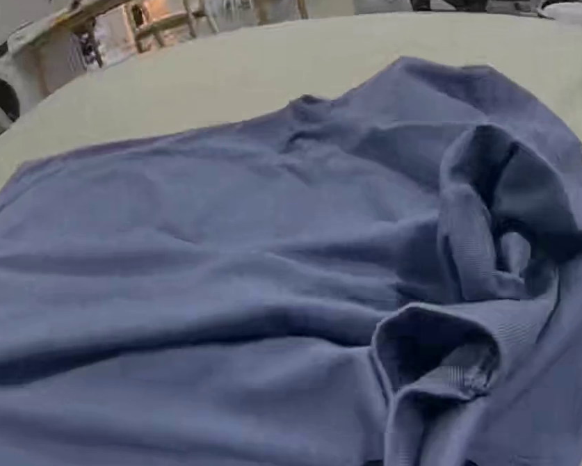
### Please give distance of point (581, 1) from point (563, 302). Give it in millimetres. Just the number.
2446

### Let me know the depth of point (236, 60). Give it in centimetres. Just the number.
61.2

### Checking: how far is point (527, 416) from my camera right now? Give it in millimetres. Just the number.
93

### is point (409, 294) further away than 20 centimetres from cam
No.

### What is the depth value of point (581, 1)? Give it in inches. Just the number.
61.4

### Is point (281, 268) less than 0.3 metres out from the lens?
Yes.

